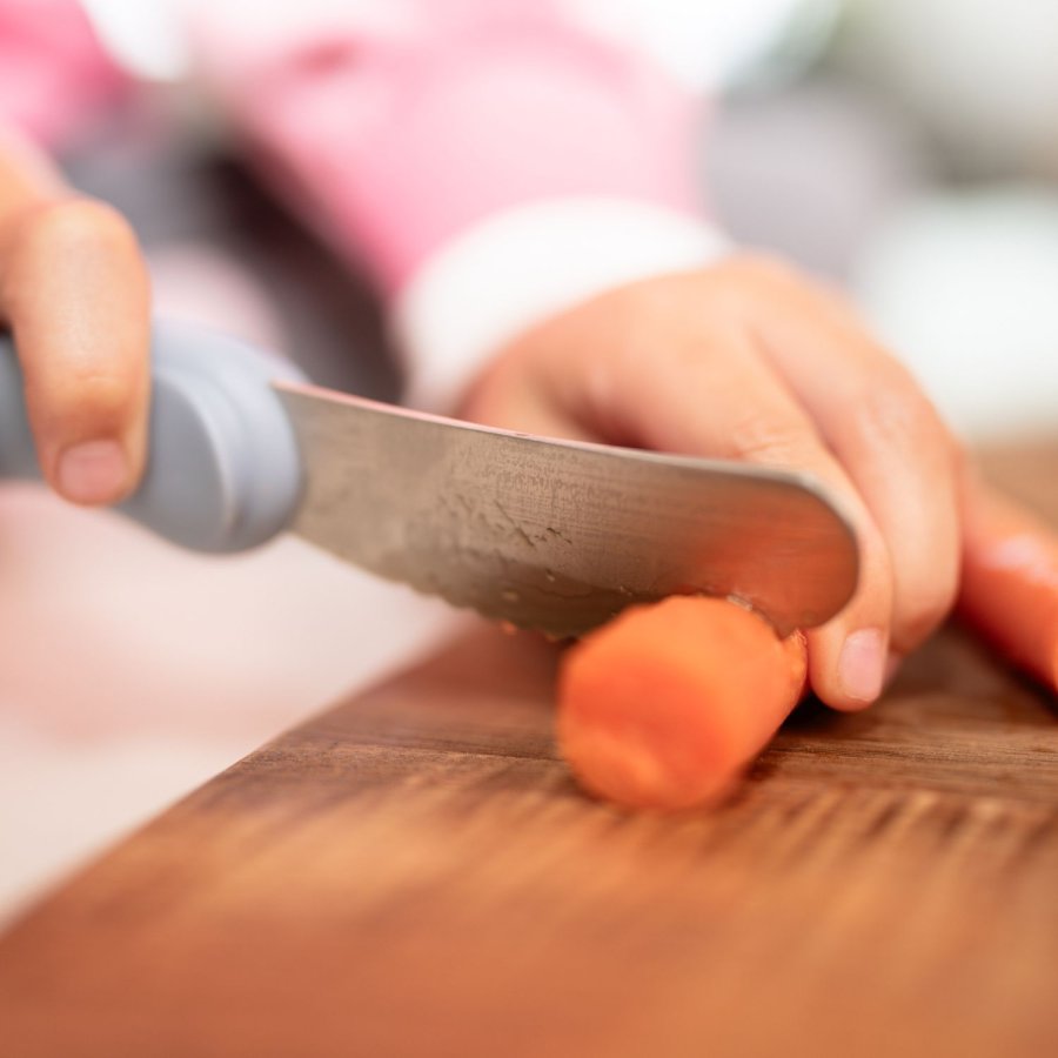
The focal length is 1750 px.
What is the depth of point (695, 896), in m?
0.24
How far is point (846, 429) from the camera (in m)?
0.30
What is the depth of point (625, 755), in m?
0.25
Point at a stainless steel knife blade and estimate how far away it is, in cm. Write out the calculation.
Location: (557, 519)
Edge pixels: (308, 476), (854, 566)
Apparent span = sqrt((854 - 308)^2 + (566 - 476)^2) = 553 px
True span: about 8.8 cm
Distance from the camera = focal length * true span / apparent span = 1750 * 8.8 / 553 = 27.8 cm
